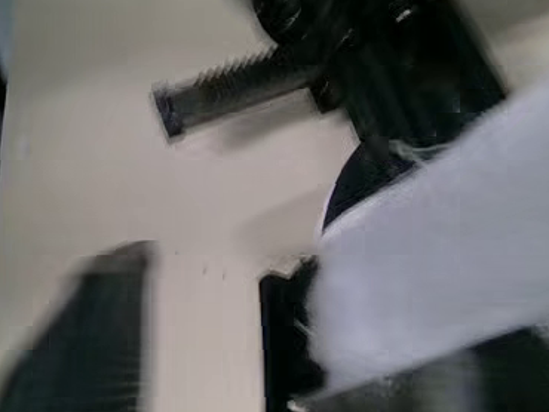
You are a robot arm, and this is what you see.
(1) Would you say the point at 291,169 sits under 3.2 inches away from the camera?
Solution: no
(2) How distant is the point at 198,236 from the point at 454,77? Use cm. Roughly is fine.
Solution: Around 8 centimeters, point to point.
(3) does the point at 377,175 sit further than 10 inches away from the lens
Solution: no
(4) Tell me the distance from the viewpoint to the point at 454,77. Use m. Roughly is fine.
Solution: I'd say 0.14 meters.
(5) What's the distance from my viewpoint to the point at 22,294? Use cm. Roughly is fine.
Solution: Close to 18 centimeters.
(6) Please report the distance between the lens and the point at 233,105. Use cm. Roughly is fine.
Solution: It's about 16 centimeters away.
